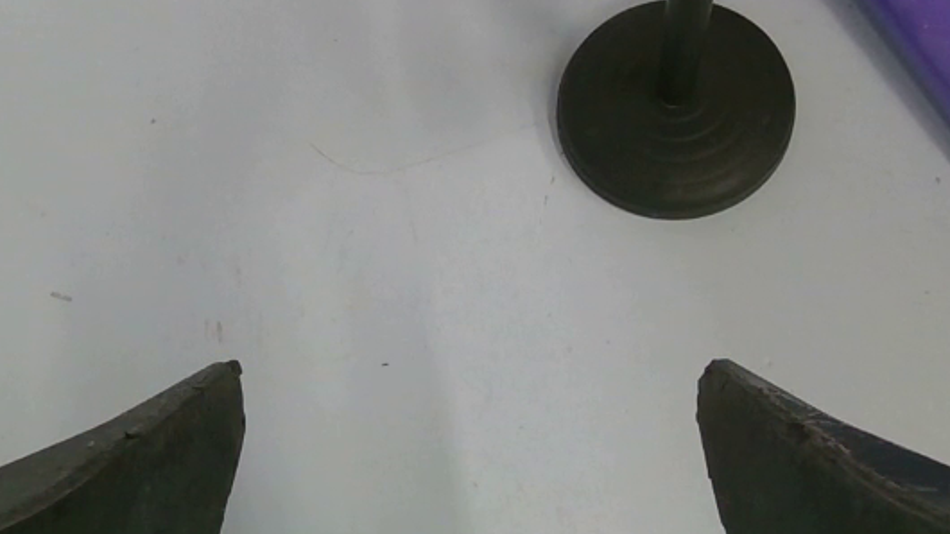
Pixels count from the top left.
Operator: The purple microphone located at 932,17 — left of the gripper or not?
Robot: no
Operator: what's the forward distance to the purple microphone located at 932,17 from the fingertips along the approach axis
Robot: 8.6 inches
